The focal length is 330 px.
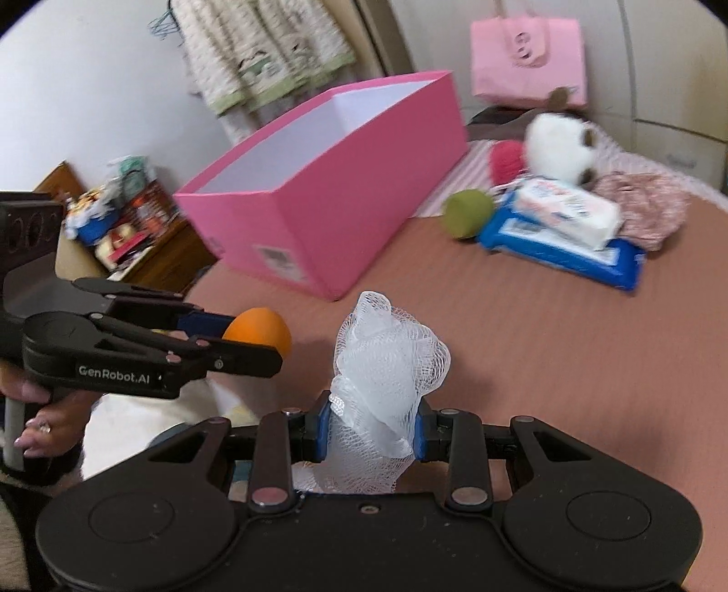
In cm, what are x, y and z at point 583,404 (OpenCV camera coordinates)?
(12.0, 4.6, 15.8)

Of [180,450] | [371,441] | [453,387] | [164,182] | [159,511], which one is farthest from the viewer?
[164,182]

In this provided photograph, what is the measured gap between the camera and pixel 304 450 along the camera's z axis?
98mm

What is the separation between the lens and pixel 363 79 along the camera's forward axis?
1.103 metres

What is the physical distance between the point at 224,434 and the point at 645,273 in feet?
0.909

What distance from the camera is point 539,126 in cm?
23.1

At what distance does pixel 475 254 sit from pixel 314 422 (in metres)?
0.203

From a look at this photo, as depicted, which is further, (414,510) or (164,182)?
(164,182)

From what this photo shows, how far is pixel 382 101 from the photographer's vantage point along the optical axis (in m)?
0.385

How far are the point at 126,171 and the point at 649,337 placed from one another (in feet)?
5.220

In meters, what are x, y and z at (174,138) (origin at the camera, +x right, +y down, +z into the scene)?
(-0.900, -0.855, 1.218)

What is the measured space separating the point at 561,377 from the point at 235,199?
24.6 centimetres

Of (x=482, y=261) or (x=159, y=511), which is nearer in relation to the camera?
(x=159, y=511)

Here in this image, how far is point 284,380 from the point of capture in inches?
9.47

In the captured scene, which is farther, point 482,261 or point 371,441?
point 482,261

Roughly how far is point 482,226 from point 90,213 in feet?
4.372

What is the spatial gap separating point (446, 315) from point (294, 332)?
121 mm

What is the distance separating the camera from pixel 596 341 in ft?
0.581

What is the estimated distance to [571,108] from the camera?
619 millimetres

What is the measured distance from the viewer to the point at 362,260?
0.937 ft

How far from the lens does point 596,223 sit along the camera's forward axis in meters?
0.187

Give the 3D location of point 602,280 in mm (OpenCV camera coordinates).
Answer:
(163, -29, 193)

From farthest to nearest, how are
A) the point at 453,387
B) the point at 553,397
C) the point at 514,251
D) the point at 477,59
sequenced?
the point at 477,59
the point at 514,251
the point at 453,387
the point at 553,397
